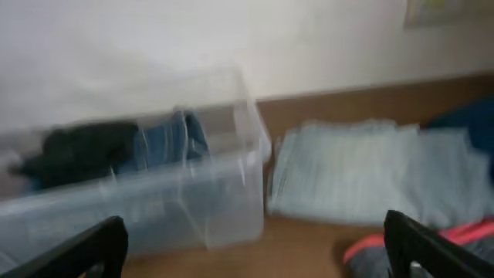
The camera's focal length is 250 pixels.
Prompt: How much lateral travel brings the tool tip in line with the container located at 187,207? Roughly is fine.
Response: 0.06m to the left, approximately.

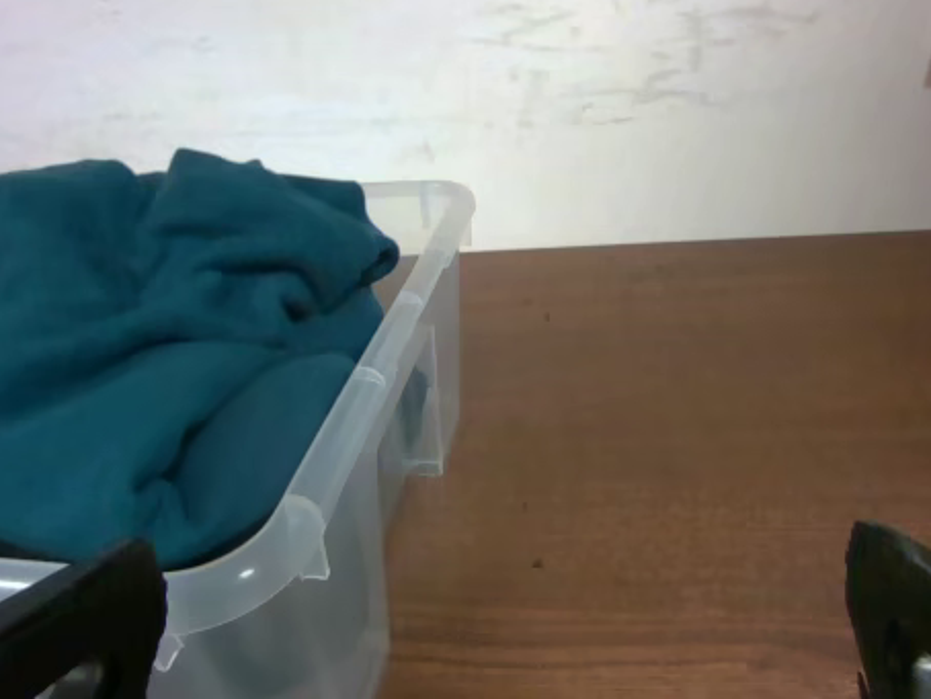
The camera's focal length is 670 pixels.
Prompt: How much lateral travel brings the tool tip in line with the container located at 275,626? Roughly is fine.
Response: 0.05m to the left, approximately.

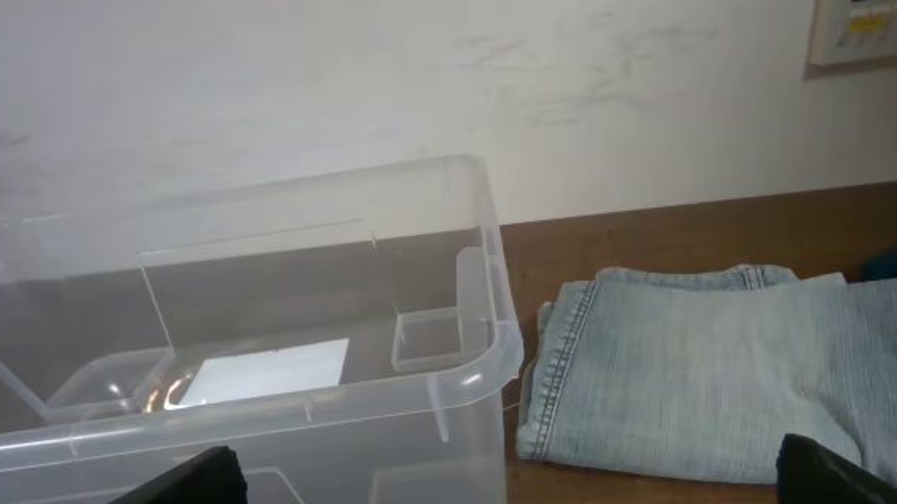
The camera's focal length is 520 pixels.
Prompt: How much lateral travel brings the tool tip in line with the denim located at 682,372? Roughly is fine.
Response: 0.11m to the right, approximately.

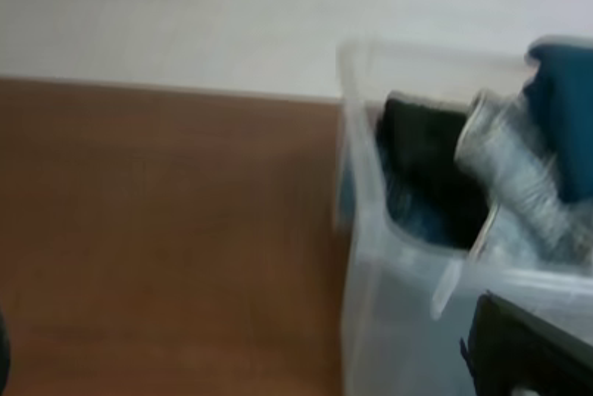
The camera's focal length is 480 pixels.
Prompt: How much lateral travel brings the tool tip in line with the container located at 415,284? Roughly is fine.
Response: 0.07m to the right, approximately.

